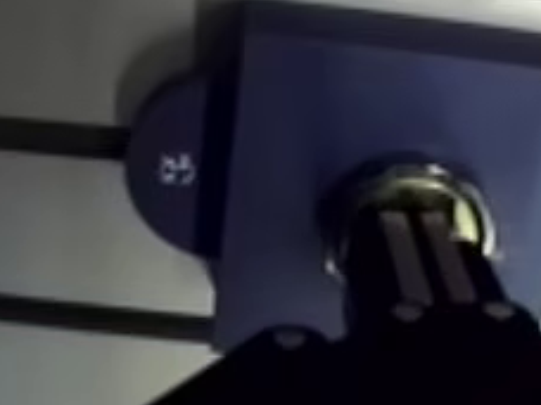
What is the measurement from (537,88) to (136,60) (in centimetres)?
8.5

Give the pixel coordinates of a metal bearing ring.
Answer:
[404,188]

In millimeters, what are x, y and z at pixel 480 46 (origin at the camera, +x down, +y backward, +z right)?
(-31, -179, 43)

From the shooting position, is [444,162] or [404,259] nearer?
[404,259]

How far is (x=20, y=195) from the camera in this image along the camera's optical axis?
8.32 inches

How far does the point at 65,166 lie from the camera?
208 millimetres

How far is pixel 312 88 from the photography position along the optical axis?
0.570 ft

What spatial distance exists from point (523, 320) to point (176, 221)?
0.091 metres

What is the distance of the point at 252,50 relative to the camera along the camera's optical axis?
17.0cm

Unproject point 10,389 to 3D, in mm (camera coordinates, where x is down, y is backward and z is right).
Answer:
(52, -240, -71)

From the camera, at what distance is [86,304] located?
233 mm

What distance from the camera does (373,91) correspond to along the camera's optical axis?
174 millimetres

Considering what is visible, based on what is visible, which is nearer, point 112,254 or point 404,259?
point 404,259

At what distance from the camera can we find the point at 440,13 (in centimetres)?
19.0

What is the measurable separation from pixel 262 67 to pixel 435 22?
0.137 ft

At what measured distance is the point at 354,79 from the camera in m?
0.173

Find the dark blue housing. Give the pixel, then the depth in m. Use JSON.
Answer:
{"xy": [293, 157], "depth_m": 0.180}

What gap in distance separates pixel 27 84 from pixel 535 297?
122 millimetres

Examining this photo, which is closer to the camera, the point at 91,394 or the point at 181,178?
the point at 181,178
